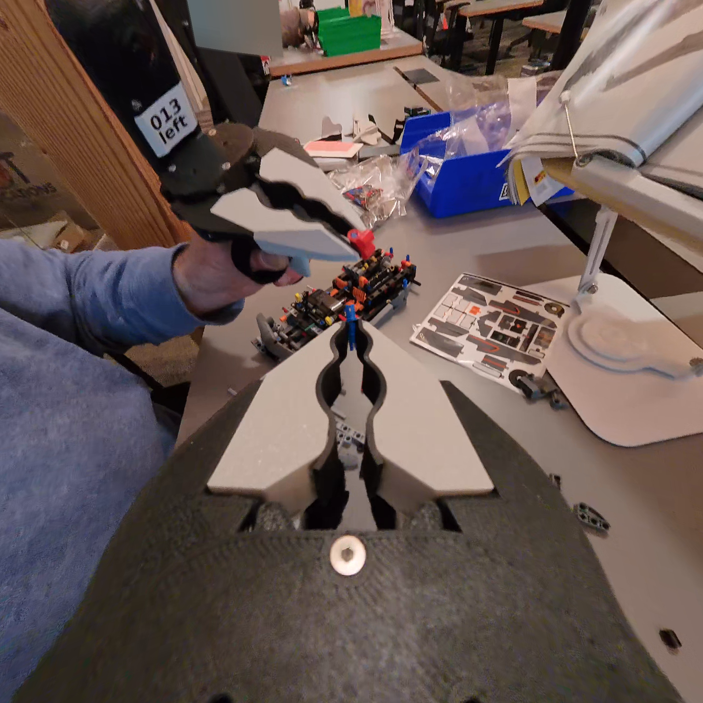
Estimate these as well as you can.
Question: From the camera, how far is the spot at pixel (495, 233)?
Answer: About 502mm

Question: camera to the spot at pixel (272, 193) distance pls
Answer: About 200mm

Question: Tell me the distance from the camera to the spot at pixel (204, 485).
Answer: About 64mm

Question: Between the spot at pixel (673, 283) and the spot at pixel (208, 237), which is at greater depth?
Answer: The spot at pixel (673, 283)

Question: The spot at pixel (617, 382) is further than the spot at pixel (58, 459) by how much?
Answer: About 92mm

